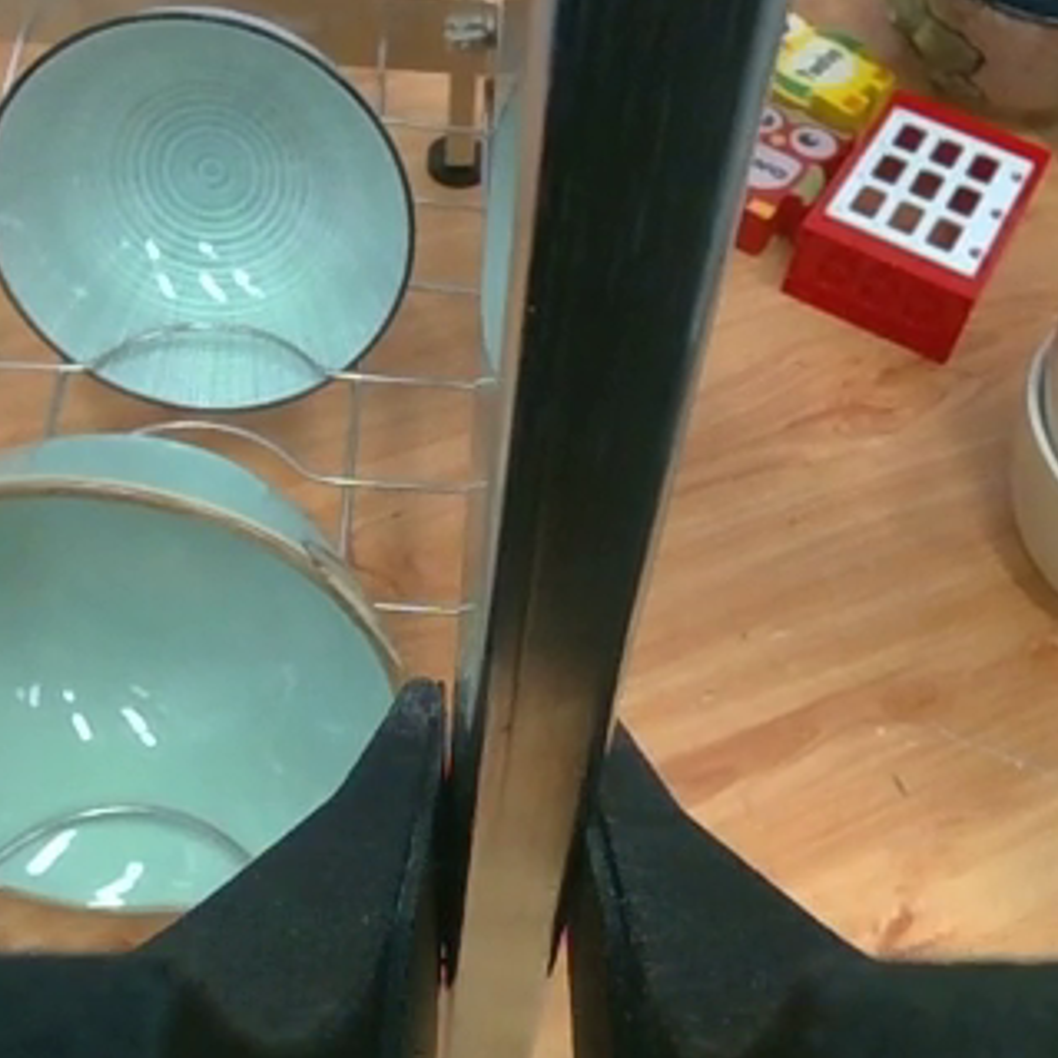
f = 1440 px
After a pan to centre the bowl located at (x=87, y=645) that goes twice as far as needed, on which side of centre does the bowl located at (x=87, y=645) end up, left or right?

right

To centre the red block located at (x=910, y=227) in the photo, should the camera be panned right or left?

right

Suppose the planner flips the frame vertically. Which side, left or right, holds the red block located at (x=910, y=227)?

right

